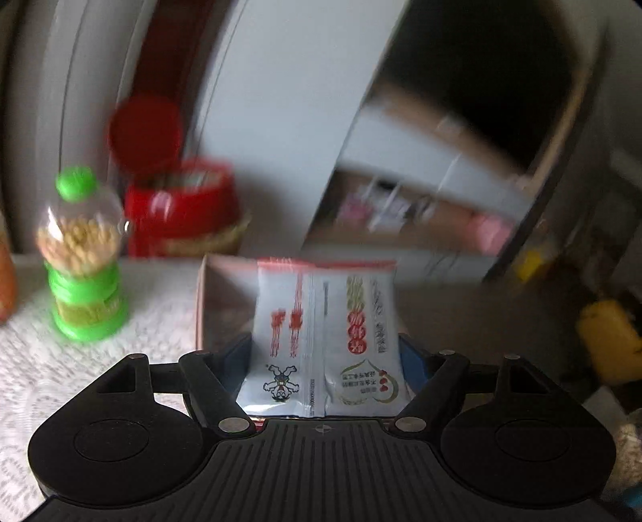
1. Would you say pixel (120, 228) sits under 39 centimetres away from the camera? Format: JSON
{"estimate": true}
